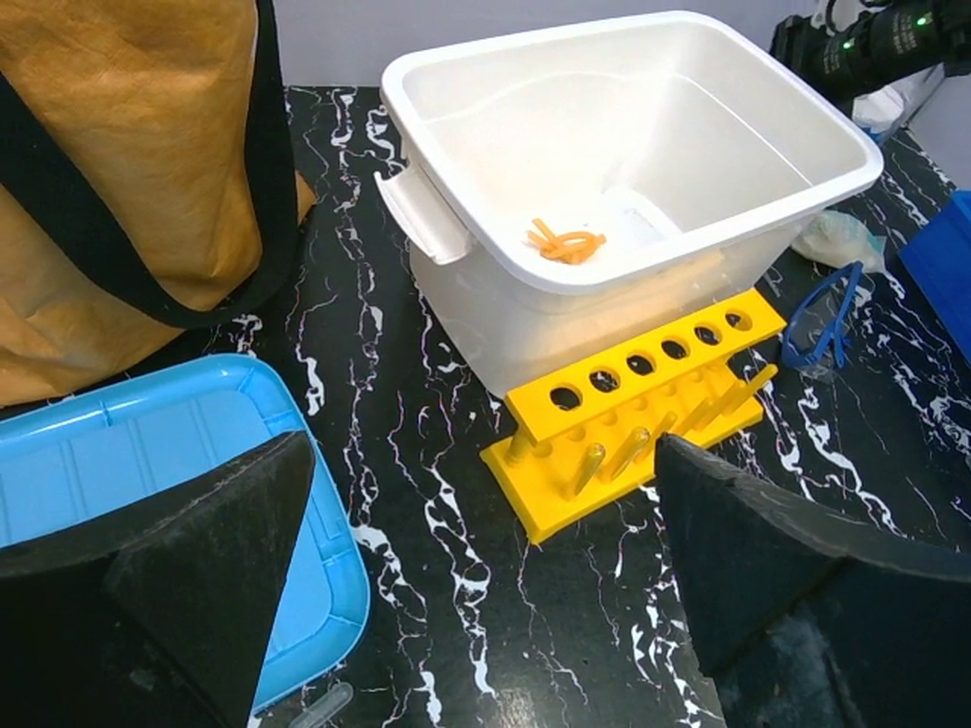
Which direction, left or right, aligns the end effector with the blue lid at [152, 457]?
left
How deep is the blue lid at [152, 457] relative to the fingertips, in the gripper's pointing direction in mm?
131
